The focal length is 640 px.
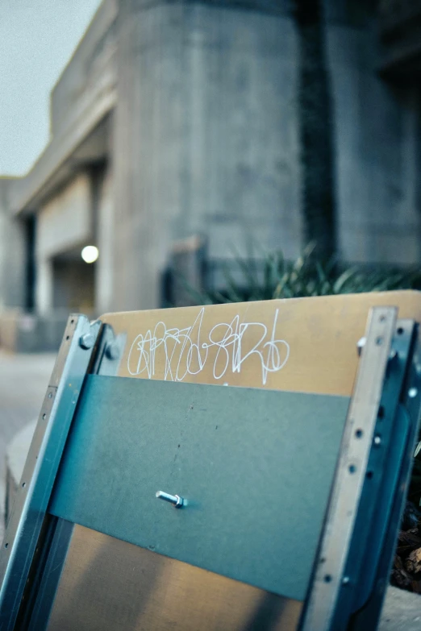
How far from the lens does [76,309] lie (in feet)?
97.0

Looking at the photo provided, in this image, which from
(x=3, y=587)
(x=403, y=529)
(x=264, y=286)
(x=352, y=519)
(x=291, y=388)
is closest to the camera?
(x=352, y=519)

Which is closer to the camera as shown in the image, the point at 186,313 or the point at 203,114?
the point at 186,313

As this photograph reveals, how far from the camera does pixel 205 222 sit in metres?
12.8

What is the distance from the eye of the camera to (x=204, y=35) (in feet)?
42.1

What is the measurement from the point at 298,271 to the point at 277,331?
272 centimetres

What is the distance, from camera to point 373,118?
13.9 m

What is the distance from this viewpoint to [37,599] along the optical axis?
1.94 meters

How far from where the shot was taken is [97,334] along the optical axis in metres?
2.22

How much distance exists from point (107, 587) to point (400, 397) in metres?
0.98

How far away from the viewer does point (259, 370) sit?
1653 millimetres

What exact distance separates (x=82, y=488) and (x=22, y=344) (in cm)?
1651

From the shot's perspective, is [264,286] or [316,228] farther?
[316,228]

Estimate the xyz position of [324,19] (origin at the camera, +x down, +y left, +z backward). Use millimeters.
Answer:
(-6174, -2381, -13367)

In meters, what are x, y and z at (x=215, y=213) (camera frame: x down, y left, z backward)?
(-2.03, -0.10, -12.82)

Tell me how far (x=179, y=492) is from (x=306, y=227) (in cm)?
1215

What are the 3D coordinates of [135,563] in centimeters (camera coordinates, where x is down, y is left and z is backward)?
(66, 20, -171)

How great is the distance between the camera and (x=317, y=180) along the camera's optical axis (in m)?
13.4

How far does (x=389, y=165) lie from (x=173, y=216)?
194 inches

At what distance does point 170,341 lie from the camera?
198 cm

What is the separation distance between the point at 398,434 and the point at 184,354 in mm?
752

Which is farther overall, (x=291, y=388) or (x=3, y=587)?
(x=3, y=587)

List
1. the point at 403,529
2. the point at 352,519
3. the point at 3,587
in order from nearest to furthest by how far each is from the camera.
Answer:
1. the point at 352,519
2. the point at 3,587
3. the point at 403,529
